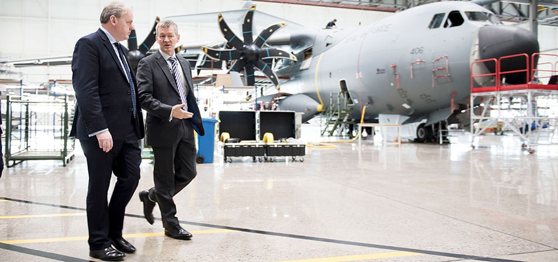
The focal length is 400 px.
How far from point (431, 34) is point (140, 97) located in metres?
10.4

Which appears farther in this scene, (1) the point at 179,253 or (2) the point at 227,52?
(2) the point at 227,52

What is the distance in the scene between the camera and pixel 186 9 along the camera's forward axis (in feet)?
104

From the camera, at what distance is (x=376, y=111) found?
14453 millimetres

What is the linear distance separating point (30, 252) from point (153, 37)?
45.4ft

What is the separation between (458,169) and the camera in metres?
7.18

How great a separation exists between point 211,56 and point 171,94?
11.1 meters

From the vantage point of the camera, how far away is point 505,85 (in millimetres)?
11031

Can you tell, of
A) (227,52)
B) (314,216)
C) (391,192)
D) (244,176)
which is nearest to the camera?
(314,216)

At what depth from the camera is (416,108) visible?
12.9m

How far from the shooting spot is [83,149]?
272 cm

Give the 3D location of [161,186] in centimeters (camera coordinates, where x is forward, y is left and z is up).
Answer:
(320, 95, -45)

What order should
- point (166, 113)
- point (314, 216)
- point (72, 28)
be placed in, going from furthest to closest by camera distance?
point (72, 28), point (314, 216), point (166, 113)

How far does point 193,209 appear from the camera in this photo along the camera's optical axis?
4.09 meters

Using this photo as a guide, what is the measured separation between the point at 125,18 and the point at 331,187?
11.5ft

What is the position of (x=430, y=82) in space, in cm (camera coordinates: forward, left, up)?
(1165, -444, 143)

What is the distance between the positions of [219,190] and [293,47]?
14.2m

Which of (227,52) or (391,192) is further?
(227,52)

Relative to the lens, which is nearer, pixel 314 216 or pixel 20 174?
pixel 314 216

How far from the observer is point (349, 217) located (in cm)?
376

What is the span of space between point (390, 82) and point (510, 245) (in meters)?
10.3

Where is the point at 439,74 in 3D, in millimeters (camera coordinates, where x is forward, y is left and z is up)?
(11328, -4576, 1616)

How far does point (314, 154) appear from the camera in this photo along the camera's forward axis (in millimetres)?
10516
